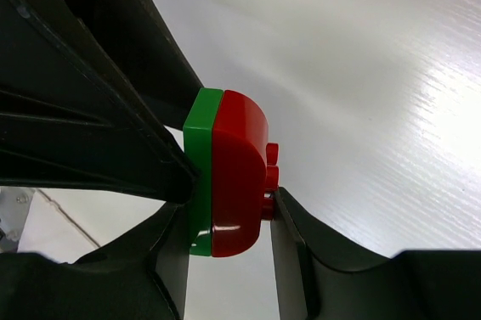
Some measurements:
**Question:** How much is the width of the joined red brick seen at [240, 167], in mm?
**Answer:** The joined red brick seen at [240, 167]: about 25 mm.

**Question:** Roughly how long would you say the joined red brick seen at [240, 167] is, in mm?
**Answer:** Roughly 61 mm.

